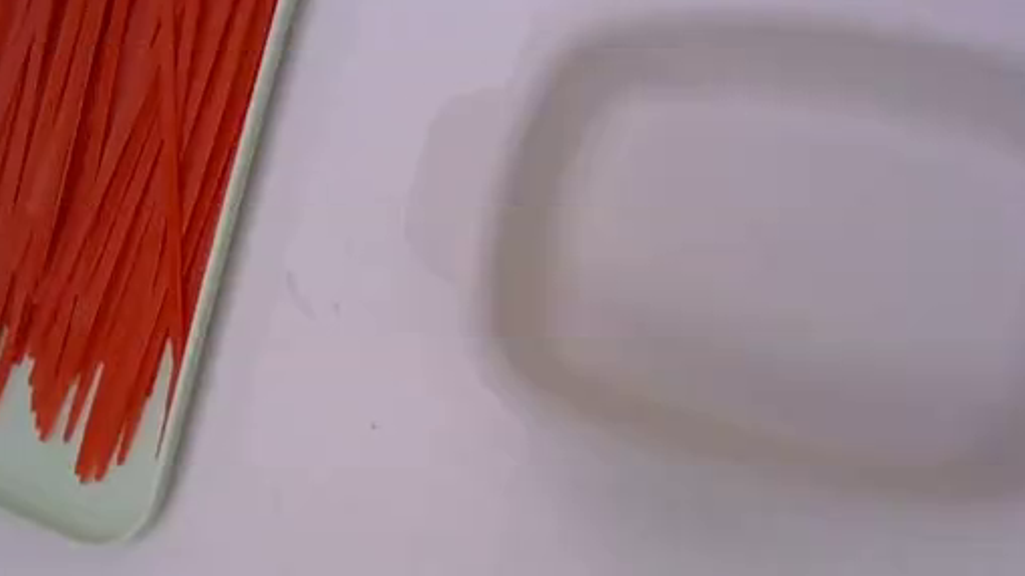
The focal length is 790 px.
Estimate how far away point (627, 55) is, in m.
0.279
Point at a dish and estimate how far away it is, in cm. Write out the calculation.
Location: (778, 246)
Edge pixels: (778, 461), (828, 29)
Apparent size = sqrt((828 - 778)**2 + (461 - 29)**2) = 435 px
Physical size ~ 14.5 cm
Depth = focal length * physical size / apparent size = 790 * 14.5 / 435 = 26.3 cm
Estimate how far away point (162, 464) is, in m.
0.328
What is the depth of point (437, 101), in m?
0.298
